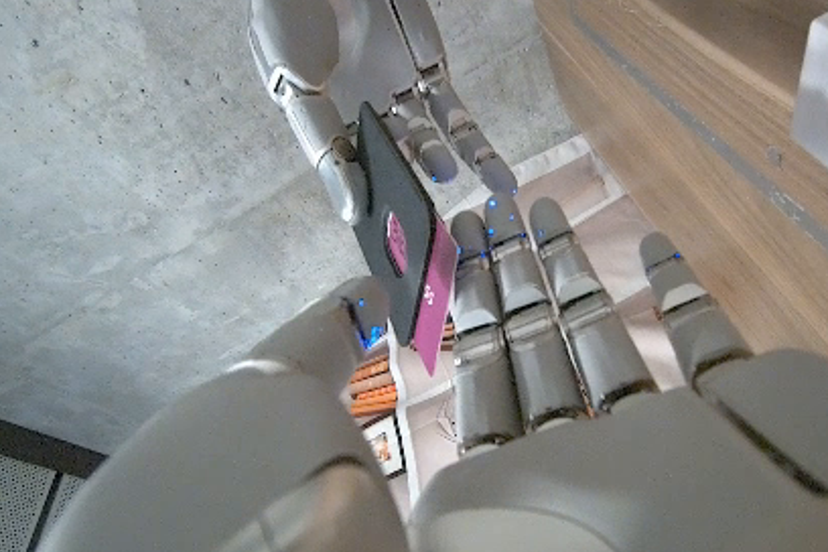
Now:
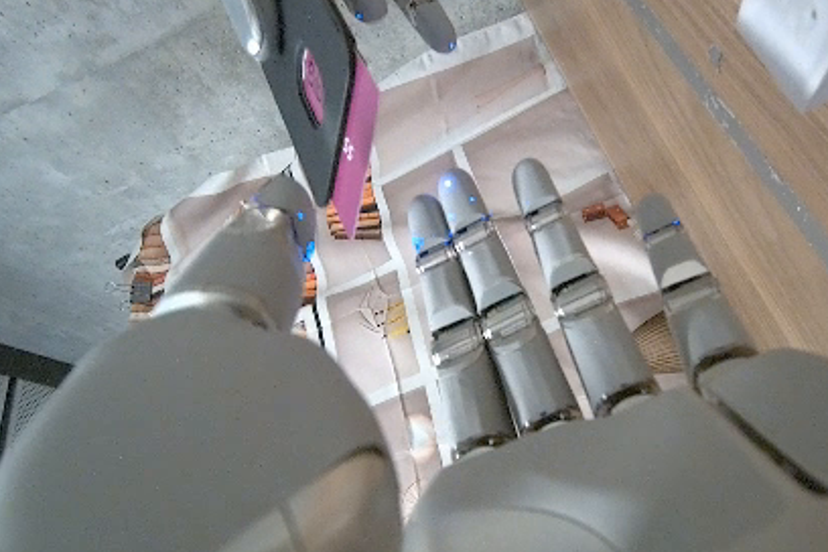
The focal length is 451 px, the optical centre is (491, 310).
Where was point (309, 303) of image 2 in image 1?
[390, 414]
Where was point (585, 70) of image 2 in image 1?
[643, 177]
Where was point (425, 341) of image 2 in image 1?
hidden
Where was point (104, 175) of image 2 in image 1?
[222, 308]
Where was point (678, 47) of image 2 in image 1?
[735, 151]
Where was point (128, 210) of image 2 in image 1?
[238, 336]
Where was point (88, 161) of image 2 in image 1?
[210, 298]
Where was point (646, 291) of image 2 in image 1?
hidden
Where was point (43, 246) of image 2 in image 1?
[169, 372]
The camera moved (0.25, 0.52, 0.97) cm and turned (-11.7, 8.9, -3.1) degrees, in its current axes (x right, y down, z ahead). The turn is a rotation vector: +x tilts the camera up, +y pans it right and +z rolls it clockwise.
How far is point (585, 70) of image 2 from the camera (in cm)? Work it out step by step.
Match in image 1: (643, 177)
Lens distortion: small, but non-square pixels can throw off triangulation
Estimated depth ≈ 60.8 cm
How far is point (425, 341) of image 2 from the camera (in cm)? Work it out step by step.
Match in image 1: hidden, so can't triangulate
Estimated depth ≈ 63.6 cm
